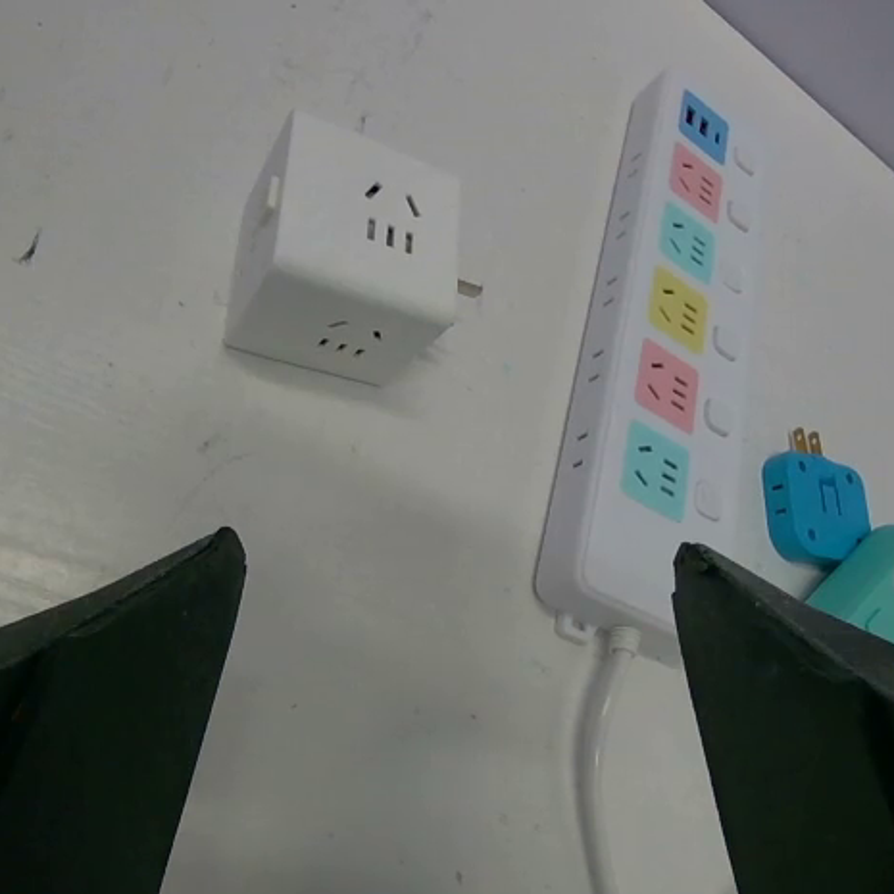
A curtain is lowered over the photo from its top edge. Which of the white cube adapter @ column 345, row 245 or the blue plug @ column 812, row 504 gets covered first?
1. the blue plug
2. the white cube adapter
-> 2.
Quick one, camera's view: which side of the strip @ column 664, row 366 is closer to the gripper, left or right?
1. right
2. left
-> 2.
A pointer held at the blue plug @ column 812, row 504 should indicate the white cube adapter @ column 345, row 245. Which way in the image does it aim horizontally, left or right?
1. left
2. right
-> 1.
Which side of the blue plug @ column 812, row 504 do I nudge, left or right, so it ends up closer to the middle of the image?
1. left
2. right
-> 2.
Moving from the teal triangular socket @ column 893, row 587 to the white cube adapter @ column 345, row 245, does the horizontal pixel coordinate increase?
1. no
2. yes
-> 1.
Would pushing the teal triangular socket @ column 893, row 587 away from the strip @ column 664, row 366 send it rightward in this image?
1. yes
2. no
-> 1.
